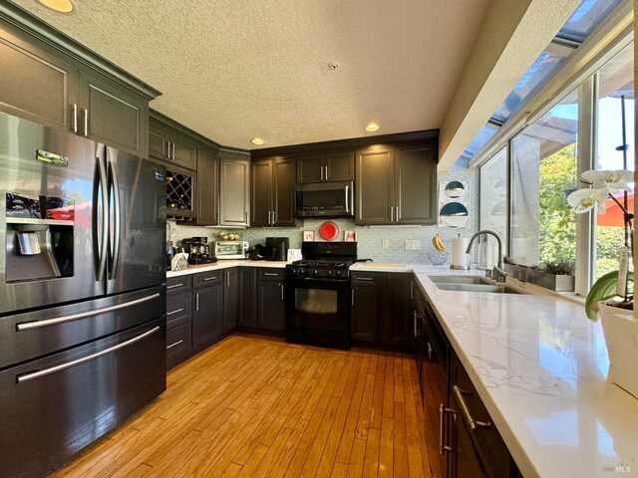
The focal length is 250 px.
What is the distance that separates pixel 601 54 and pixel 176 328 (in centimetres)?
329

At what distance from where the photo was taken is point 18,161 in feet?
3.74

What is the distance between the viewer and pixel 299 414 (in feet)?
5.66

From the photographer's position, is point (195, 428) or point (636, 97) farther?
point (195, 428)

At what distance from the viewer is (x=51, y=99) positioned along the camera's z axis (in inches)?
56.4

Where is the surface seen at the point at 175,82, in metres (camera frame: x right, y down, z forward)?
(-1.07, -1.17, 1.88)

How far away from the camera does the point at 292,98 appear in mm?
2070

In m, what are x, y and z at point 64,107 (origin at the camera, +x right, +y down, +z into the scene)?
(-1.51, -0.78, 1.49)

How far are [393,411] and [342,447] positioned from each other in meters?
0.48

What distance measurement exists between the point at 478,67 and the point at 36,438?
291 cm

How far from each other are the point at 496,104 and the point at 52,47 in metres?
2.59

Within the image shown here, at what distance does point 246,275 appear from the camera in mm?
3104

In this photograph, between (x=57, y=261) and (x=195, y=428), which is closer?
(x=57, y=261)

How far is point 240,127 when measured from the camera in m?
2.66

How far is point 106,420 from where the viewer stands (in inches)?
57.7

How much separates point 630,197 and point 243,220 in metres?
3.26

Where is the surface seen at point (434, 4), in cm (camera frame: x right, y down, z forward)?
(56, -114, 121)

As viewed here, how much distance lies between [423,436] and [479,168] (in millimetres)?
2789

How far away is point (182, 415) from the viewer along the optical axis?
171 centimetres

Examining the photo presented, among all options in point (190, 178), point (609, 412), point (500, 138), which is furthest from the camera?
point (190, 178)

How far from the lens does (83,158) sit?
138 cm

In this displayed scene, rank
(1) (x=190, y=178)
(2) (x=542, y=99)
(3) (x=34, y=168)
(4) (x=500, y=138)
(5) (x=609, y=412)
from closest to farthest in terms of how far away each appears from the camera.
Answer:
1. (5) (x=609, y=412)
2. (3) (x=34, y=168)
3. (2) (x=542, y=99)
4. (4) (x=500, y=138)
5. (1) (x=190, y=178)

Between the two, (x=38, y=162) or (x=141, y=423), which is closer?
(x=38, y=162)
